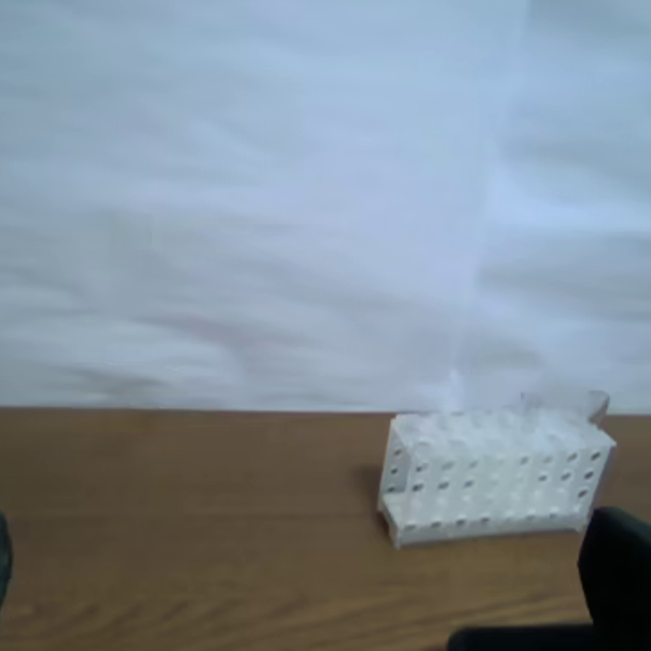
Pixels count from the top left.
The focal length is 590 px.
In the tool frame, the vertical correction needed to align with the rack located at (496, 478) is 24.5 centimeters down.
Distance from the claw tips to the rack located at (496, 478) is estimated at 41.9 centimeters.
